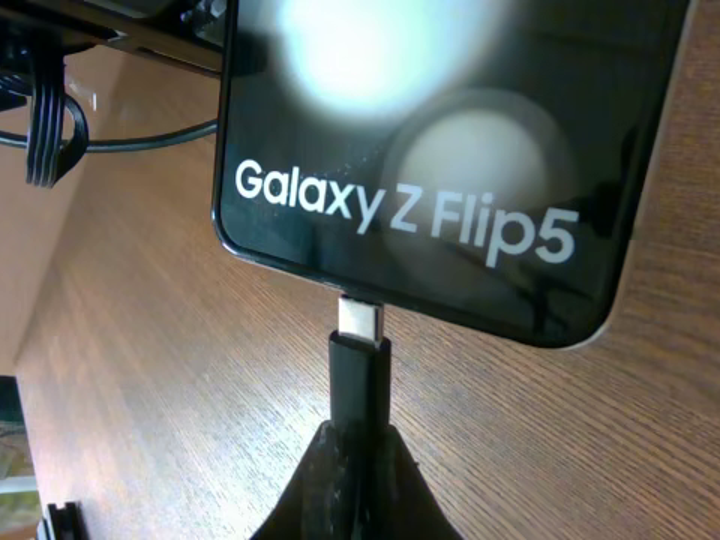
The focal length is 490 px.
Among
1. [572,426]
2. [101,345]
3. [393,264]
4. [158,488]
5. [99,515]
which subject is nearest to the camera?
[393,264]

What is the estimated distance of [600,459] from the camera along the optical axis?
14.8cm

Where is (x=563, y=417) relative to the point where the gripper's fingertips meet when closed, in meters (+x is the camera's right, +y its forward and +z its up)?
(0.066, 0.064, -0.014)

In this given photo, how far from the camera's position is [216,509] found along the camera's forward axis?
0.278 m

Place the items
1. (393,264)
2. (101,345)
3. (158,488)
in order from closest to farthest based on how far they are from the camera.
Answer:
(393,264)
(158,488)
(101,345)

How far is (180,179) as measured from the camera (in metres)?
0.425

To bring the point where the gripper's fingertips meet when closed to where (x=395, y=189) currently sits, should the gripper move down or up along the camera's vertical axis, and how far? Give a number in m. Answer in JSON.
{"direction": "up", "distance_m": 0.047}

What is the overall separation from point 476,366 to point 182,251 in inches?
11.04

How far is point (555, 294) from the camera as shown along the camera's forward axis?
63 mm

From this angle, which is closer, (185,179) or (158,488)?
(158,488)

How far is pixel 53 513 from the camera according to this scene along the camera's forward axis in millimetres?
399

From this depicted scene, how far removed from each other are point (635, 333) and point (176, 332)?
0.311 metres

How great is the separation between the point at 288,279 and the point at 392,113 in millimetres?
216

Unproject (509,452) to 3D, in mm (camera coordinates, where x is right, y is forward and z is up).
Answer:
(52, 168, -63)

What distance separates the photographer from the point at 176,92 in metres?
0.481

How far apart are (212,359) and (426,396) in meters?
0.174

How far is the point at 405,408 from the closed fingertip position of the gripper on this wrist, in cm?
11.3

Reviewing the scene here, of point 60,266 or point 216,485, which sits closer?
point 216,485

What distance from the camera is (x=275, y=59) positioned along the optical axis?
8.2 centimetres

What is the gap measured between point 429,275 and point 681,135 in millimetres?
131

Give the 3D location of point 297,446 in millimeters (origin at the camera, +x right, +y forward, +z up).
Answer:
(-31, 243, -88)

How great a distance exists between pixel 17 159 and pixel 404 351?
594 millimetres

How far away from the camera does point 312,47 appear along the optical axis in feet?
0.255

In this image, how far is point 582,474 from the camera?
0.150 metres

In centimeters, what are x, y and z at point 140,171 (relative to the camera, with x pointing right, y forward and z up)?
(-22.7, 50.4, 10.2)

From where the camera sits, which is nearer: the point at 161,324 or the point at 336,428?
the point at 336,428

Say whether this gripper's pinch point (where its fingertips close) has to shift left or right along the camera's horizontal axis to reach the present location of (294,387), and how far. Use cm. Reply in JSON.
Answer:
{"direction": "left", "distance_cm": 3.5}
